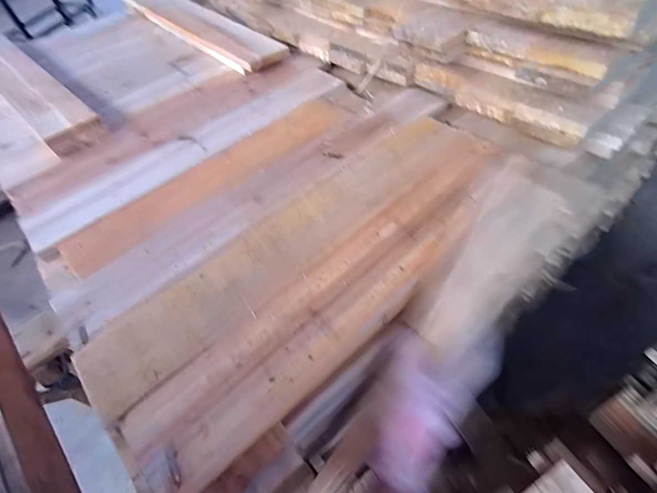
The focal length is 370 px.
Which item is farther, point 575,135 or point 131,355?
point 575,135

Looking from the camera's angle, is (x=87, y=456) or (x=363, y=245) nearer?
(x=363, y=245)

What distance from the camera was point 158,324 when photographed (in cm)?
34.6

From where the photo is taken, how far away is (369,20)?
0.53 m

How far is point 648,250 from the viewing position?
1427 millimetres

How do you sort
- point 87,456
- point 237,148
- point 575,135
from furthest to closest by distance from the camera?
point 87,456 > point 237,148 > point 575,135

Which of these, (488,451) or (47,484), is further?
(488,451)

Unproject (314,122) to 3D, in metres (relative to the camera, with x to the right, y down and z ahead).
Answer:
(-0.021, -0.181, 0.540)

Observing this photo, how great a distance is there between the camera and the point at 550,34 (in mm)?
411

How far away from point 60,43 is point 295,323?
84.3 centimetres

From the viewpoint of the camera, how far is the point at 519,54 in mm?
421

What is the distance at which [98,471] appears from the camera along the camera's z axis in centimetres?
119.4

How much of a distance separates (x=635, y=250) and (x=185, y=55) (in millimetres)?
1701

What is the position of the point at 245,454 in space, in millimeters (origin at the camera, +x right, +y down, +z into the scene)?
(-66, 166, 293)

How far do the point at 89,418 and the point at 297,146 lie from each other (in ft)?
4.54

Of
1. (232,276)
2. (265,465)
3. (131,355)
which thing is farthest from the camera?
(232,276)

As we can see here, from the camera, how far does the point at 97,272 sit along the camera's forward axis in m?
0.39

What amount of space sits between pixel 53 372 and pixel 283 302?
1.04 m

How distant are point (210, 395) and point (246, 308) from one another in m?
0.08

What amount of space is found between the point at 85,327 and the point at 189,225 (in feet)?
0.47

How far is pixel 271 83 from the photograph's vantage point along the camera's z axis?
61.4 cm

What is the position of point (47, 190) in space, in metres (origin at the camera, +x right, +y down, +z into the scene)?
(-0.379, -0.076, 0.496)

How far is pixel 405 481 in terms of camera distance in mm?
350
